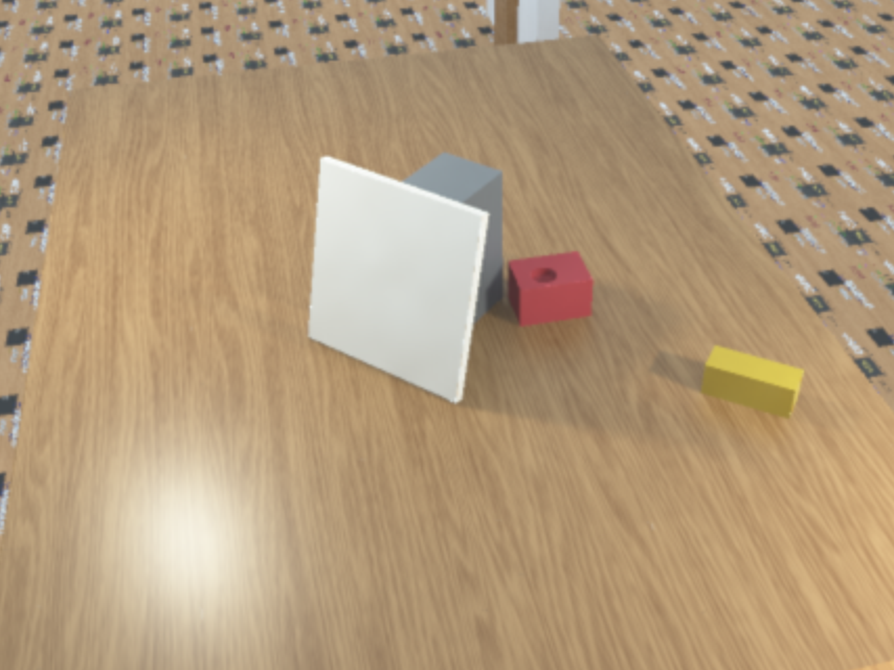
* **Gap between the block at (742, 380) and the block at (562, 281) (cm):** 13.5
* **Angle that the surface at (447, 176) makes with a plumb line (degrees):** 90
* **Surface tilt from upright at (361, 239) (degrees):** 15
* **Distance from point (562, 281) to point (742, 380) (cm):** 19.6
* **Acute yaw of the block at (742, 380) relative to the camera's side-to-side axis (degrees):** 28
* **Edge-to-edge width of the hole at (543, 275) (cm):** 2.5
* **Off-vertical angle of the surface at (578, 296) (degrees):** 0
